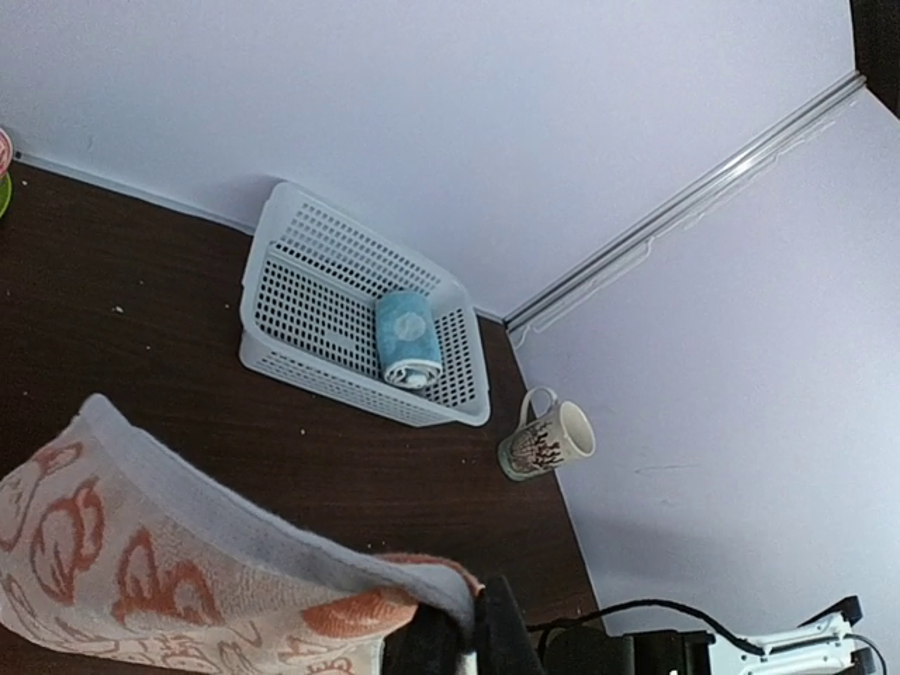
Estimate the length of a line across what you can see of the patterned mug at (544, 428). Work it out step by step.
Actual size ≈ 14.7 cm
Edges: (499, 445), (583, 414)
Size in pixels = √((583 - 499)² + (445 - 414)²) = 90 px
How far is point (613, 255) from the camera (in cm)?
92.2
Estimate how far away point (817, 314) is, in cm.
63.9
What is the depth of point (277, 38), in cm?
41.3
